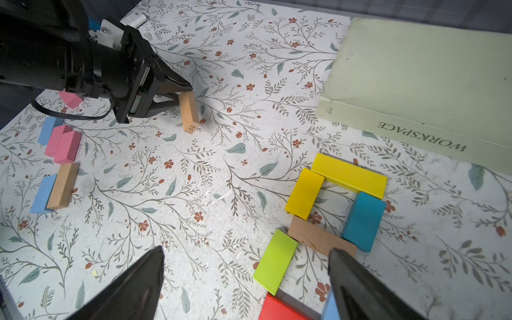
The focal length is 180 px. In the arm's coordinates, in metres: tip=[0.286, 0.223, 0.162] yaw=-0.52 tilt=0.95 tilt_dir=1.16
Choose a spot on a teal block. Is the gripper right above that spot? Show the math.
Teal block: at (367, 211)
Spot straight below the gripper: (266, 258)
Error right in the image ≈ 0.124 m
Error up in the image ≈ 0.048 m
Image right, in the arm's axes = (cos(yaw), sin(yaw)) = (cos(-0.52), sin(-0.52)) = (0.868, -0.497)
Image up, in the arm's axes = (-sin(yaw), cos(yaw)) = (0.497, 0.868)
Move = error right * image right + error up * image up = 0.124 * (0.868, -0.497) + 0.048 * (0.497, 0.868) = (0.131, -0.020) m
Goal = tip + move = (0.286, 0.223) + (0.131, -0.020) = (0.417, 0.203) m
Length of the move = sqrt(0.131^2 + (-0.020)^2) = 0.133 m
Lined up (within 0.02 m)? 0.133 >= 0.02, so no
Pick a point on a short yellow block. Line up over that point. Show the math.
Short yellow block: at (303, 197)
Spot straight below the gripper: (266, 258)
Error right in the image ≈ 0.050 m
Error up in the image ≈ 0.067 m
Image right, in the arm's axes = (cos(yaw), sin(yaw)) = (cos(-0.52), sin(-0.52)) = (0.868, -0.497)
Image up, in the arm's axes = (-sin(yaw), cos(yaw)) = (0.497, 0.868)
Move = error right * image right + error up * image up = 0.050 * (0.868, -0.497) + 0.067 * (0.497, 0.868) = (0.077, 0.033) m
Goal = tip + move = (0.286, 0.223) + (0.077, 0.033) = (0.363, 0.256) m
Length of the move = sqrt(0.077^2 + 0.033^2) = 0.084 m
Lined up already (within 0.02 m)? 0.084 >= 0.02, so no
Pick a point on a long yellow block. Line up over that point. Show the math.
Long yellow block: at (358, 179)
Spot straight below the gripper: (266, 258)
Error right in the image ≈ 0.122 m
Error up in the image ≈ 0.086 m
Image right, in the arm's axes = (cos(yaw), sin(yaw)) = (cos(-0.52), sin(-0.52)) = (0.868, -0.497)
Image up, in the arm's axes = (-sin(yaw), cos(yaw)) = (0.497, 0.868)
Move = error right * image right + error up * image up = 0.122 * (0.868, -0.497) + 0.086 * (0.497, 0.868) = (0.149, 0.014) m
Goal = tip + move = (0.286, 0.223) + (0.149, 0.014) = (0.435, 0.237) m
Length of the move = sqrt(0.149^2 + 0.014^2) = 0.150 m
Lined up already (within 0.02 m)? 0.150 >= 0.02, so no
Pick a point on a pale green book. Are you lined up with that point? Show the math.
Pale green book: at (418, 84)
Spot straight below the gripper: (266, 258)
Error right in the image ≈ 0.217 m
Error up in the image ≈ 0.195 m
Image right, in the arm's axes = (cos(yaw), sin(yaw)) = (cos(-0.52), sin(-0.52)) = (0.868, -0.497)
Image up, in the arm's axes = (-sin(yaw), cos(yaw)) = (0.497, 0.868)
Move = error right * image right + error up * image up = 0.217 * (0.868, -0.497) + 0.195 * (0.497, 0.868) = (0.285, 0.061) m
Goal = tip + move = (0.286, 0.223) + (0.285, 0.061) = (0.571, 0.284) m
Length of the move = sqrt(0.285^2 + 0.061^2) = 0.291 m
Lined up (within 0.02 m)? 0.291 >= 0.02, so no
